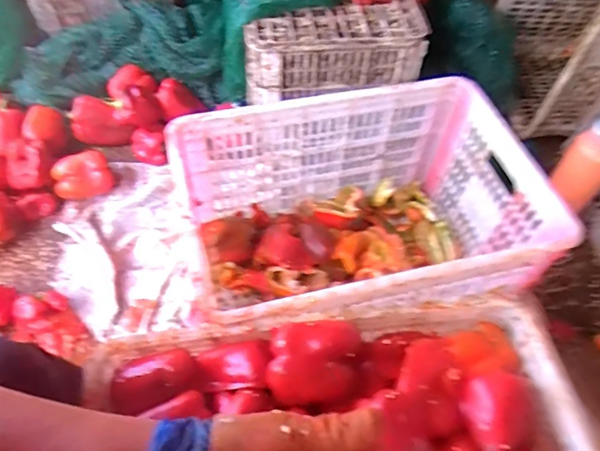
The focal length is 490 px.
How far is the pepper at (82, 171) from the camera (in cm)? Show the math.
Edge pixels: (53, 190), (112, 172)
True size ≈ 12.4 cm
Size in the image = sqrt((112 - 53)^2 + (190 - 172)^2) = 62 px
Depth = focal length * true size / size in the image = 490 * 12.4 / 62 = 98.0 cm
